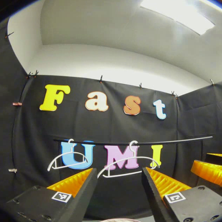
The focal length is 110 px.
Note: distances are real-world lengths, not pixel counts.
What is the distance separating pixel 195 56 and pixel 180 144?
2.11 meters

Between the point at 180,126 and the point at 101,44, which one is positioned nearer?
the point at 180,126

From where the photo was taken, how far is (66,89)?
3.673 feet

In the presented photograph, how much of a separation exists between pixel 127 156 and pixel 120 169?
0.16 metres

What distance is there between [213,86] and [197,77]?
1.53m

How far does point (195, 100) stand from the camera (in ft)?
3.29

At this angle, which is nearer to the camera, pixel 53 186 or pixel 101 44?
pixel 53 186

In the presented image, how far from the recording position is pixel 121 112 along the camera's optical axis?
3.789 ft

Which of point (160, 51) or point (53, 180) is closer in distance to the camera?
point (53, 180)

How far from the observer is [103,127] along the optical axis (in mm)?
1058

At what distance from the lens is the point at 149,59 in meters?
2.00

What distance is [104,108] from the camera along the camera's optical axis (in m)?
1.14

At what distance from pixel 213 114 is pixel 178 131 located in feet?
1.65

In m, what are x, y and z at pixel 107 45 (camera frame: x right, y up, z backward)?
(-0.104, 1.531, -1.941)

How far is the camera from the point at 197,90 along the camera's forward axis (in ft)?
3.37

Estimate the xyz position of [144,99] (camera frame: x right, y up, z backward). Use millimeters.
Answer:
(399, 159, -1273)

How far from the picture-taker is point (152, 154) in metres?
1.04
